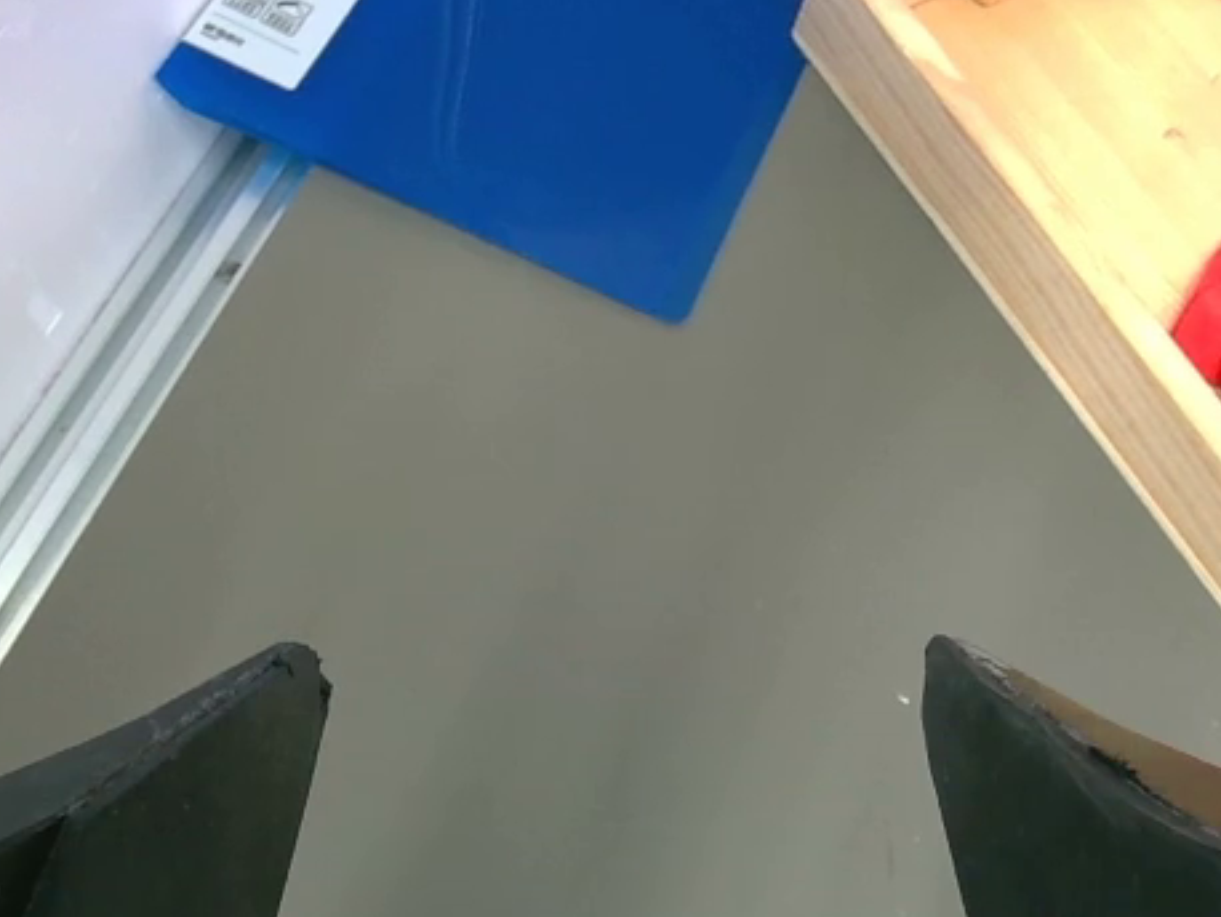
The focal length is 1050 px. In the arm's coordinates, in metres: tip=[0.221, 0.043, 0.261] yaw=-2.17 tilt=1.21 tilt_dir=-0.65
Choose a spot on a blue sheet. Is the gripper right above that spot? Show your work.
Blue sheet: pixel (558, 73)
Spot straight below the gripper: (531, 806)
Offset right in the picture ~ 0.001 m
Offset up in the picture ~ 0.325 m
Picture right, in the arm's axes = (cos(yaw), sin(yaw)) = (cos(-2.17), sin(-2.17)) = (-0.564, -0.826)
Picture up, in the arm's axes = (-sin(yaw), cos(yaw)) = (0.826, -0.564)
Move = offset right * picture right + offset up * picture up = 0.001 * (-0.564, -0.826) + 0.325 * (0.826, -0.564) = (0.268, -0.184) m
New position = tip + move = (0.221, 0.043) + (0.268, -0.184) = (0.489, -0.141) m
Length of the move = sqrt(0.268**2 + (-0.184)**2) = 0.325 m
Lined up (within 0.02 m)? 0.325 >= 0.02, so no
